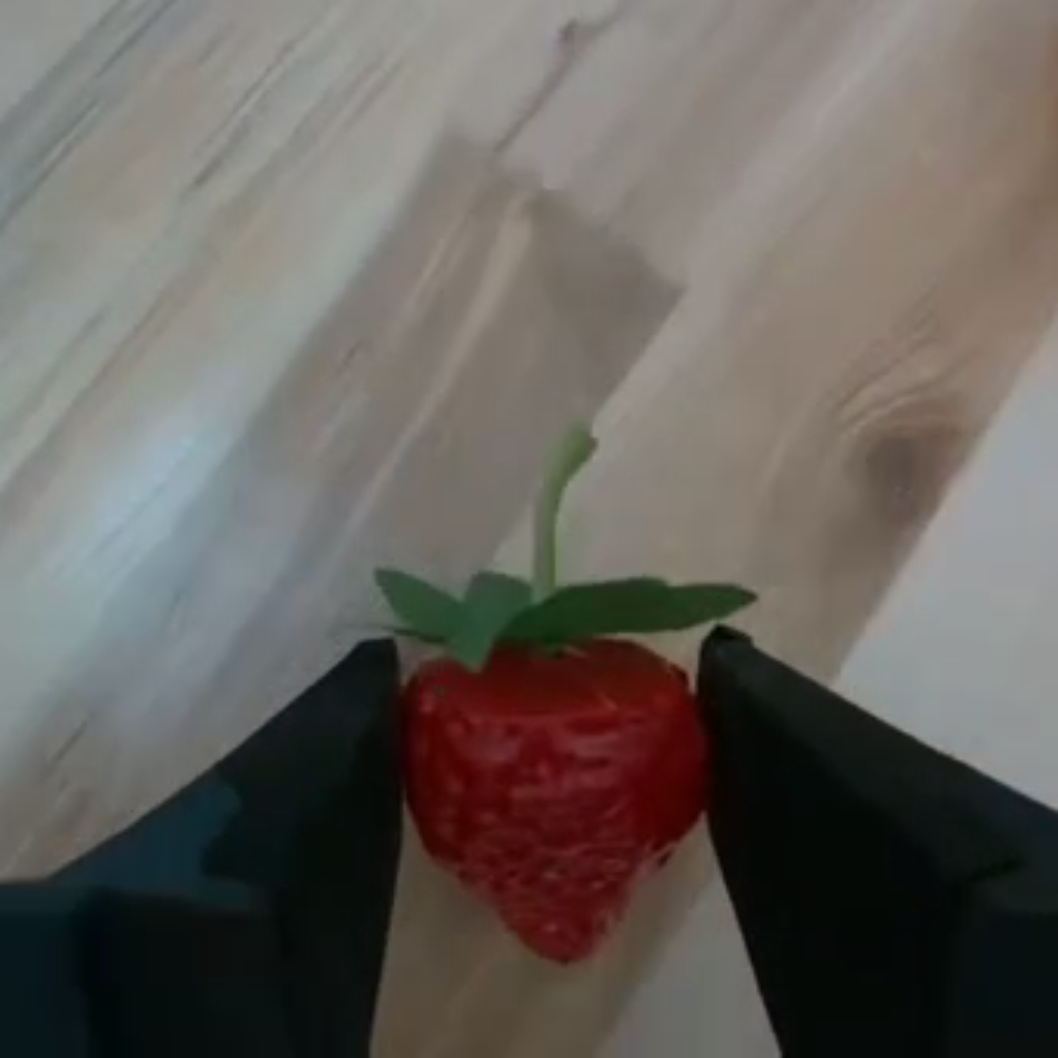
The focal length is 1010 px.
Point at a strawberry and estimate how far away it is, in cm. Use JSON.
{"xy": [550, 715], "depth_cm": 9.4}
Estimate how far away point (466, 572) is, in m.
0.129
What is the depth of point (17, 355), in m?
0.131
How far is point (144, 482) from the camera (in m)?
0.128
